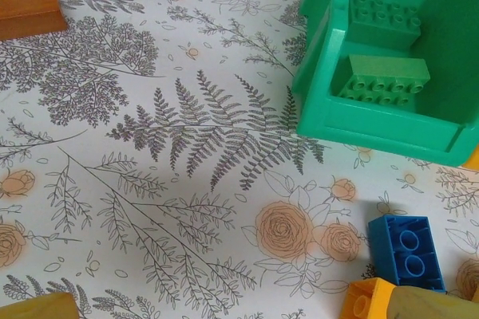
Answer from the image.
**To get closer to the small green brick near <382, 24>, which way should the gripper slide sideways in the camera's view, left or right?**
right

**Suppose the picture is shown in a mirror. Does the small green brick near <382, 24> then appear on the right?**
no

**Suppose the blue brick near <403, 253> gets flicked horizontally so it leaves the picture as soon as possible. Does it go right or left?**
right

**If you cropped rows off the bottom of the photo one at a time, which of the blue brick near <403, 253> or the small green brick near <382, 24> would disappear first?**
the blue brick

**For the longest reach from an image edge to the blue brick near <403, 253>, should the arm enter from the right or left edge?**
left

